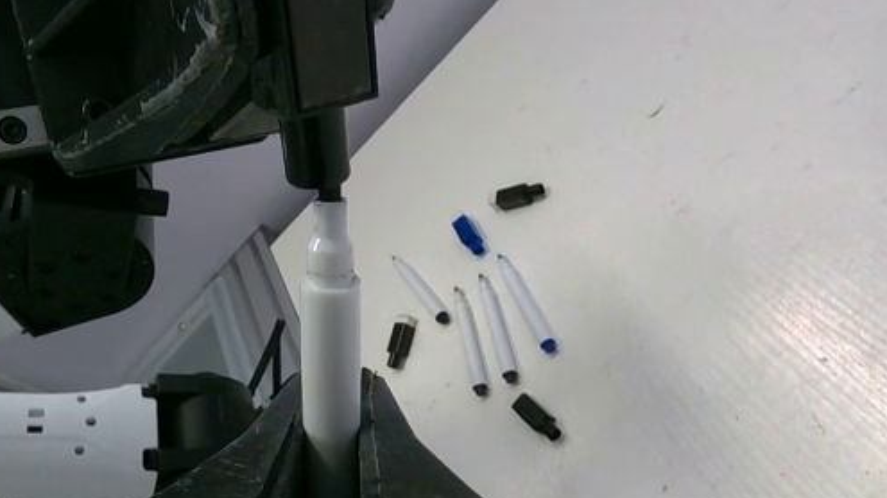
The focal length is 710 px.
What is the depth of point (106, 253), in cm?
25.7
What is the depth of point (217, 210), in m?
0.689
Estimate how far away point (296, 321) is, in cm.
62.2
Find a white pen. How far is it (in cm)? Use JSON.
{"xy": [330, 380], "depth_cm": 10.6}
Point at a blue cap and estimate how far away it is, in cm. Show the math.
Position in the image: (465, 233)
Endpoints: (454, 218), (486, 250)
Size in the image = √((486 - 454)² + (250 - 218)²) = 45 px
Physical size ≈ 3.5 cm
Depth = focal length · physical size / size in the image = 710 · 3.5 / 45 = 55.2 cm
